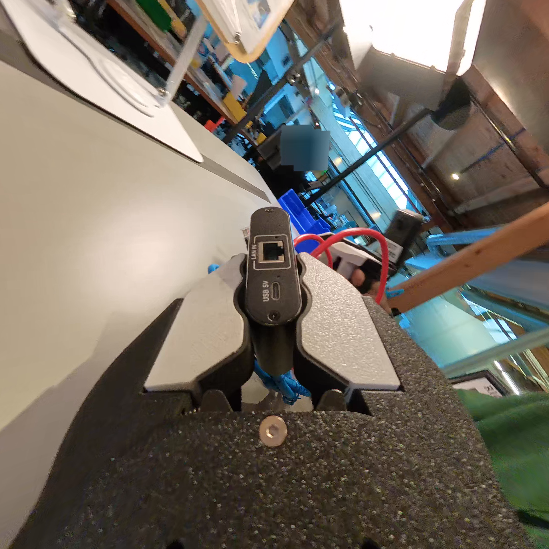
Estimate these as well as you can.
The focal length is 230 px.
### how far is it the black switch at (273, 290) to pixel (484, 206)
No need to be exact. Tell me briefly.
Straight-line distance, the black switch at (273, 290) to pixel (484, 206): 238 inches.

### closer one? the black switch at (273, 290) / pixel (498, 41)
Use a full sentence.
From the camera's viewpoint, the closer of the black switch at (273, 290) and pixel (498, 41) is the black switch at (273, 290).

### distance pixel (495, 51) and pixel (65, 93)
No need to be exact. Use a full sentence.
Pixel (495, 51) and pixel (65, 93) sit about 106 inches from each other.

### Is it more than 320 inches from the camera to pixel (484, 206)? Reply YES or NO.
NO

